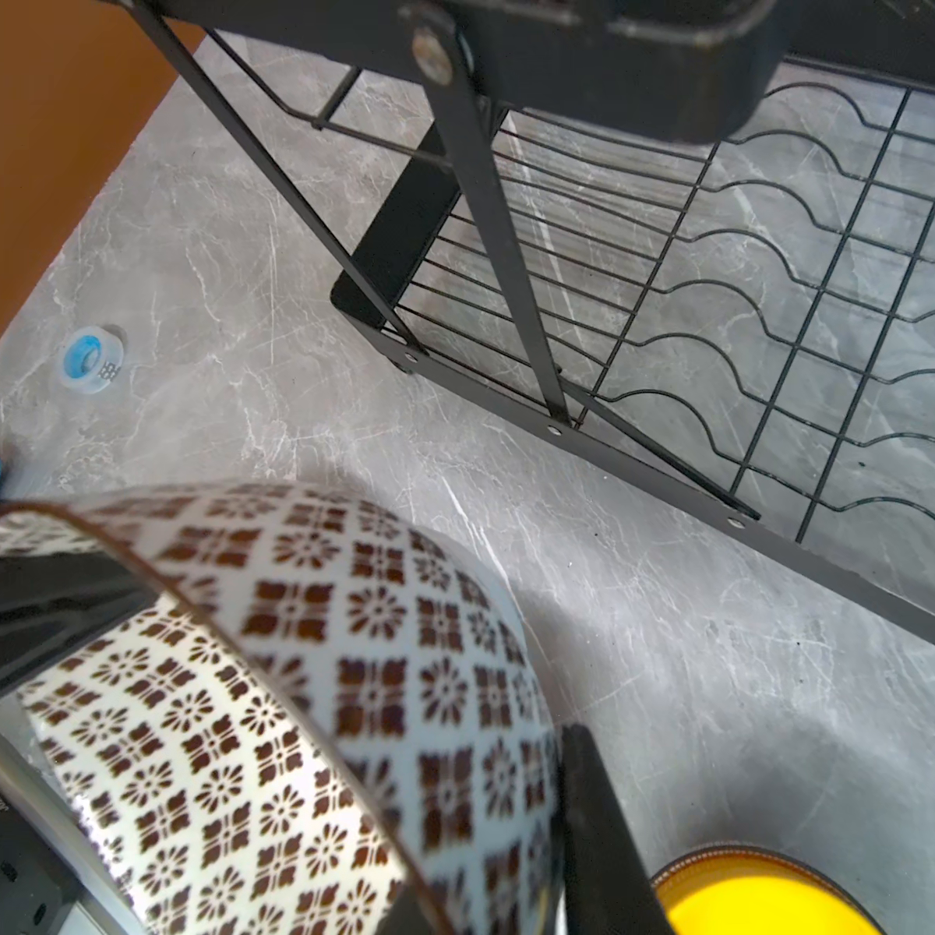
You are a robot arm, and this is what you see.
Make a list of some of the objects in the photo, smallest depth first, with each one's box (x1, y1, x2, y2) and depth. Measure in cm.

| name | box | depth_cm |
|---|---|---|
| yellow bowl | [653, 845, 882, 935] | 19.0 |
| tape roll | [55, 326, 124, 394] | 42.4 |

